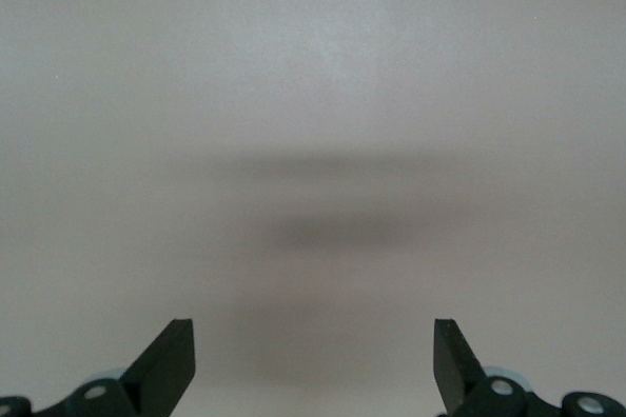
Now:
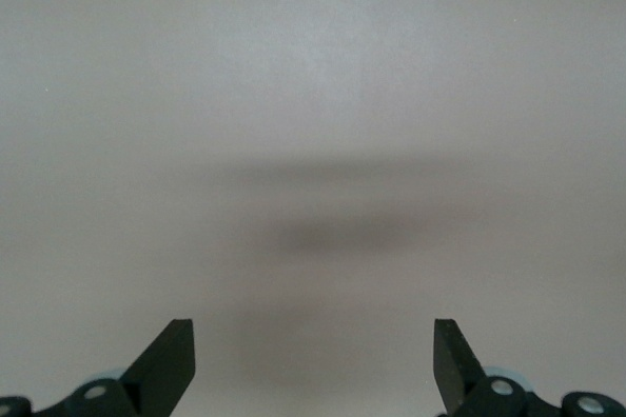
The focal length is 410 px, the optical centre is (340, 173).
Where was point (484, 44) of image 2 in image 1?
[503, 43]
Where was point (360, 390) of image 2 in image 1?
[364, 389]
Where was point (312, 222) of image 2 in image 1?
[322, 218]
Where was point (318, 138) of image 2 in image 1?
[331, 133]
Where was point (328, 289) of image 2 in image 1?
[335, 286]
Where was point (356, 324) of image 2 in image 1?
[363, 323]
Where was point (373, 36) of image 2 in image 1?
[391, 31]
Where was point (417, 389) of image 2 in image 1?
[422, 389]
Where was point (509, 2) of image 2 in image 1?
[530, 1]
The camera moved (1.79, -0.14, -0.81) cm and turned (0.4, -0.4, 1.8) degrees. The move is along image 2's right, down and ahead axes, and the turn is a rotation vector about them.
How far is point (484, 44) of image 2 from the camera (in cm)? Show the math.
In image 1: (503, 43)
Lens distortion: small
With the camera's turn undone = (503, 43) rotated by (-0.4, 0.4, -1.8) degrees = (502, 41)
Disparity in x = 502 - 484 = 18 px
Pixels from centre = 502 - 340 = 162 px
Depth = (focal length * move right - pixels from centre * move ahead) / disparity = (410 * 1.79 - 162 * (-0.81)) / 18 = (733.9 - (-131.22)) / 18 = 865.12 / 18 = 48.1 cm
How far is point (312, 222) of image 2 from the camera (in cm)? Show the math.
In image 1: (322, 218)
Lens distortion: small
With the camera's turn undone = (322, 218) rotated by (-0.4, 0.4, -1.8) degrees = (326, 221)
Disparity in x = 326 - 312 = 14 px
Pixels from centre = 326 - 340 = -14 px
Depth = (focal length * move right - pixels from centre * move ahead) / disparity = (410 * 1.79 - (-14) * (-0.81)) / 14 = (733.9 - 11.34) / 14 = 722.56 / 14 = 51.6 cm
